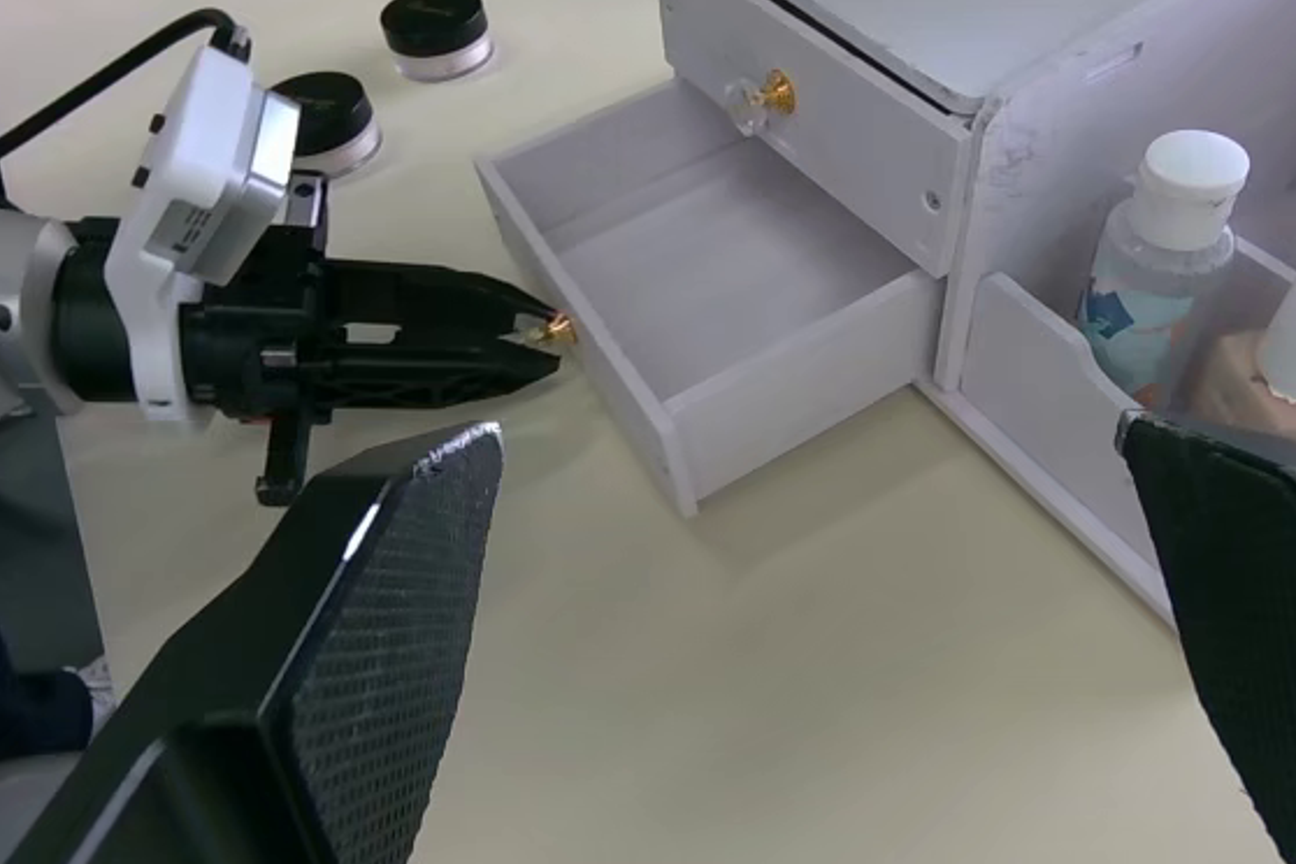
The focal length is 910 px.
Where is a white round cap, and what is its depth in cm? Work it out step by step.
Location: (1192, 175)
Edges: (1159, 244), (1212, 133)
Apparent span = √((1212 − 1159)² + (244 − 133)²) = 123 px
Real span ≈ 2.9 cm
Depth = focal length × real span / apparent span = 910 × 2.9 / 123 = 21.5 cm
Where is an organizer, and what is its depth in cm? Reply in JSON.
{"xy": [939, 33], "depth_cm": 24.0}
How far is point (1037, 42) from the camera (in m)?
0.232
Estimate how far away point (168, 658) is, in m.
0.060
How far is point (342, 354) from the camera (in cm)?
27.8
